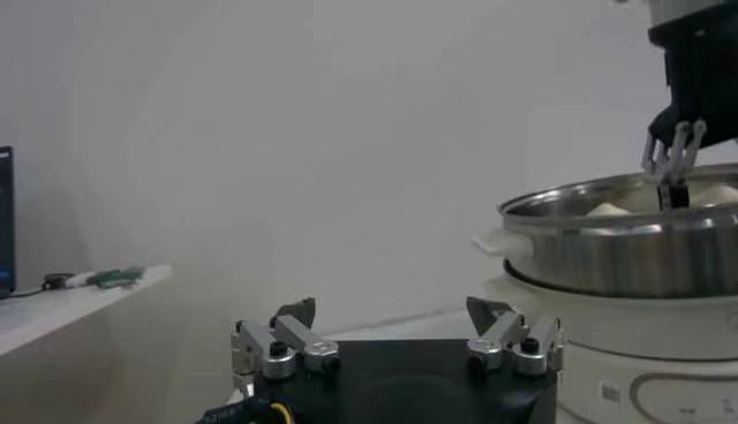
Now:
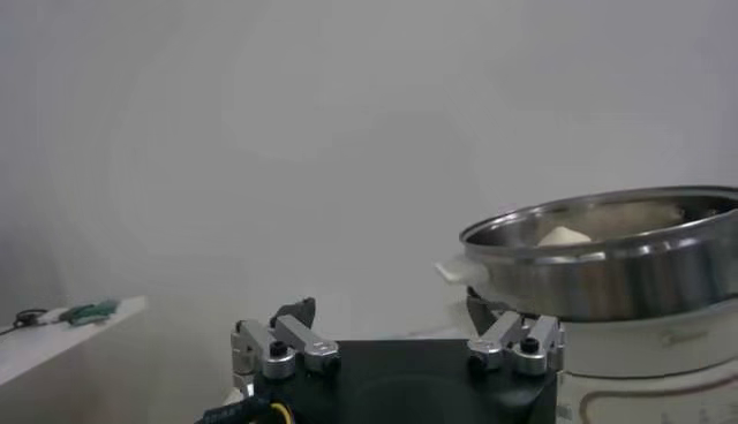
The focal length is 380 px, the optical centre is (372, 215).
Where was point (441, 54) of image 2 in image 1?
[477, 22]
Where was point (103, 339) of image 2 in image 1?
[129, 303]
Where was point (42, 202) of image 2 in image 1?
[70, 168]
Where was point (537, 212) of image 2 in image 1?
[580, 190]
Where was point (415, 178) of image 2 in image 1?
[445, 152]
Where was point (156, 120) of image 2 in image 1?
[182, 87]
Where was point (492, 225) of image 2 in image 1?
[533, 200]
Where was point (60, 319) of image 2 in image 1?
[88, 283]
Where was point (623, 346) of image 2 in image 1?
[680, 325]
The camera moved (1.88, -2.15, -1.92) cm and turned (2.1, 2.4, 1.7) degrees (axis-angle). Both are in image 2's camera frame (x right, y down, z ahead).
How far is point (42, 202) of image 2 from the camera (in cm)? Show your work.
Same point in image 1: (70, 168)
Lens distortion: small
With the camera's turn undone = (70, 168) rotated by (-2.1, -2.4, -1.7) degrees = (43, 190)
Disparity in y = 190 - 202 = -12 px
Pixels from centre = 190 - 215 = -25 px
Depth = (focal length * move down - pixels from centre * move ahead) / disparity = (380 * (-2.15) - (-25) * (-1.92)) / (-12) = (-817 - 48) / (-12) = -865 / (-12) = 72.1 cm
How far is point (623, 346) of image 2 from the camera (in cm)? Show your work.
Same point in image 1: (680, 325)
Lens distortion: small
With the camera's turn undone = (680, 325) rotated by (-2.1, -2.4, -1.7) degrees = (661, 328)
Disparity in x = 661 - 623 = 38 px
Pixels from centre = 661 - 372 = 289 px
Depth = (focal length * move right - pixels from centre * move ahead) / disparity = (380 * 1.88 - 289 * (-1.92)) / 38 = (714.4 - (-554.88)) / 38 = 1269.28 / 38 = 33.4 cm
